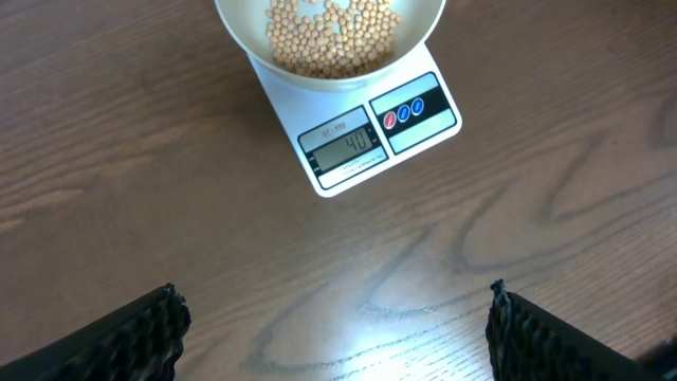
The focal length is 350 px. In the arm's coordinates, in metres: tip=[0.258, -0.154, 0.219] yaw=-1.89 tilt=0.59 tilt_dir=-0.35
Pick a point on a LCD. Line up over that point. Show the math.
LCD: pixel (343, 147)
Going straight down, the gripper lands at: (334, 258)
Gap right in the image ≈ 0.007 m
Gap up in the image ≈ 0.100 m
Image right, in the arm's axes = (cos(yaw), sin(yaw)) = (cos(-1.89), sin(-1.89)) = (-0.314, -0.949)
Image up, in the arm's axes = (-sin(yaw), cos(yaw)) = (0.949, -0.314)
Move = gap right · image right + gap up · image up = 0.007 · (-0.314, -0.949) + 0.100 · (0.949, -0.314) = (0.093, -0.038) m
New position = tip + move = (0.258, -0.154) + (0.093, -0.038) = (0.351, -0.192) m
Length of the move = √(0.093² + (-0.038)²) = 0.100 m
Lined up before moving (within 0.02 m)? 0.100 ≥ 0.02, so no
